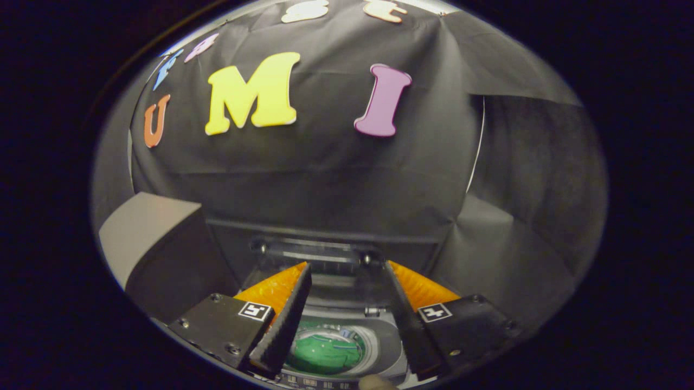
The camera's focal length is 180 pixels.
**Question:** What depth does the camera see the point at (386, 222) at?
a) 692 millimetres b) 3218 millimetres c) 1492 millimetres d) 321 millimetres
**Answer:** a)

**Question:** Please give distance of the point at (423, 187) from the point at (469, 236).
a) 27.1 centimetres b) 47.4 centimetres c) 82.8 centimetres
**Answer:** a)

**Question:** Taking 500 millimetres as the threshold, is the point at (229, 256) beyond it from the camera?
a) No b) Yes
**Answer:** b)

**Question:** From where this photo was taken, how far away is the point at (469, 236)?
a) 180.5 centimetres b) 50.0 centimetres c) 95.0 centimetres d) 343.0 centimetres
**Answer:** b)

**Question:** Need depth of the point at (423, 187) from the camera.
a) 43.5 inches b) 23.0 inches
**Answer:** b)

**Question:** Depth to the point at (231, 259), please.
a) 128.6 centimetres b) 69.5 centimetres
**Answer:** b)

